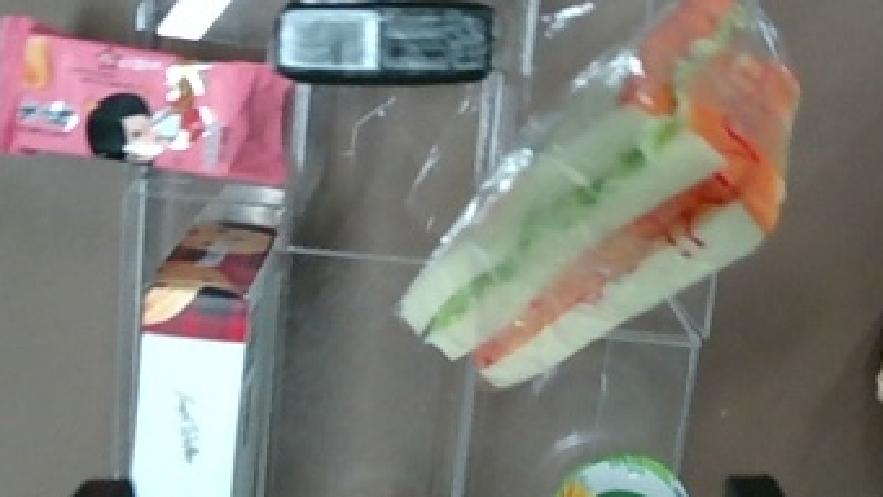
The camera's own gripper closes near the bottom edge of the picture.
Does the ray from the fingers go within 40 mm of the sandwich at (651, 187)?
no

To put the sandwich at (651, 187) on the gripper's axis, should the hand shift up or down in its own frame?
up

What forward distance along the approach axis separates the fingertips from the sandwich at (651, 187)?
approx. 0.09 m

